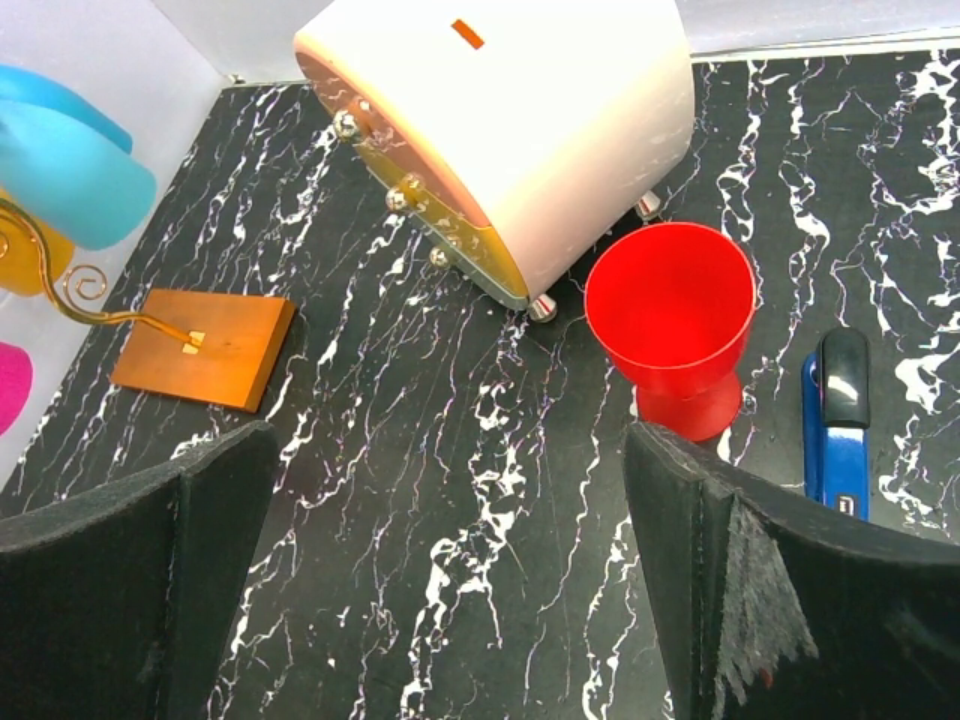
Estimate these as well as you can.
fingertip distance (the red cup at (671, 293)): 24.2 cm.
